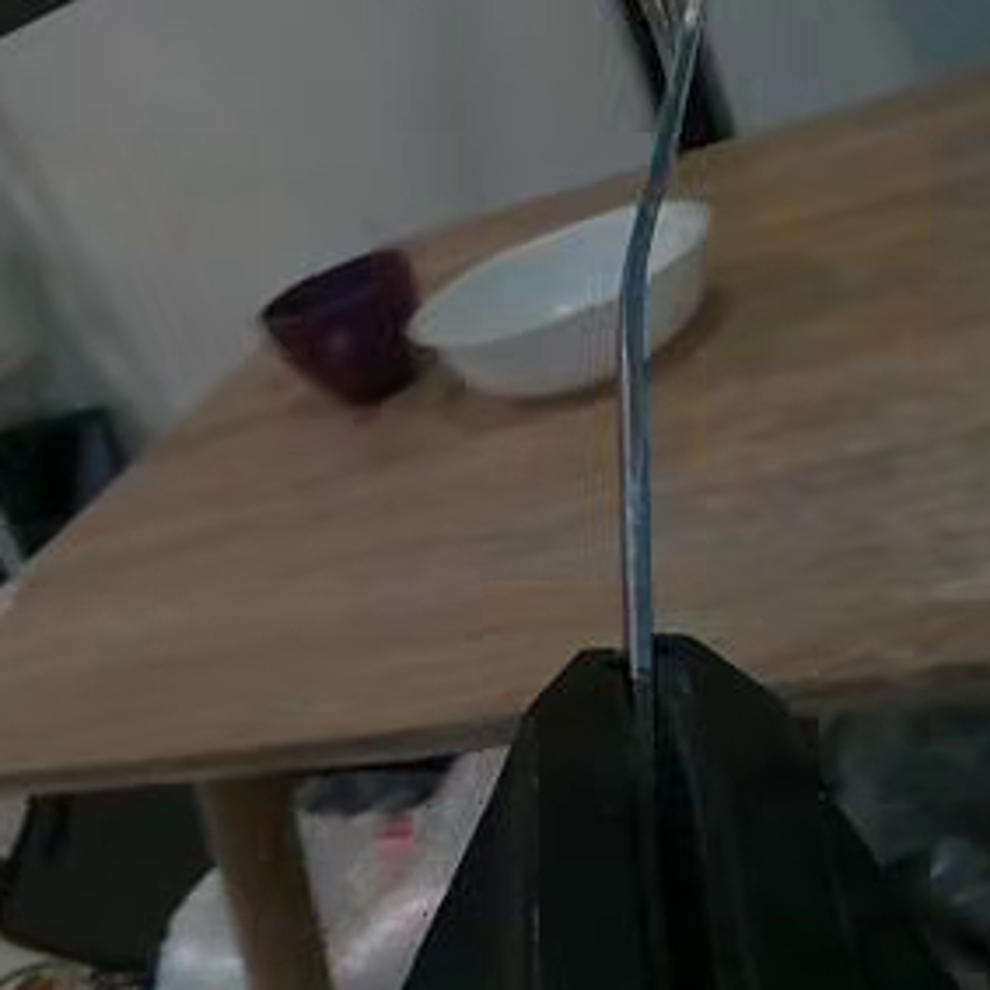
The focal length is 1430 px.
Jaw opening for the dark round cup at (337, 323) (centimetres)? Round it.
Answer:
The dark round cup at (337, 323): about 7 centimetres.
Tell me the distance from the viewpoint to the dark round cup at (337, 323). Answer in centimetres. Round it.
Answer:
About 72 centimetres from the camera.
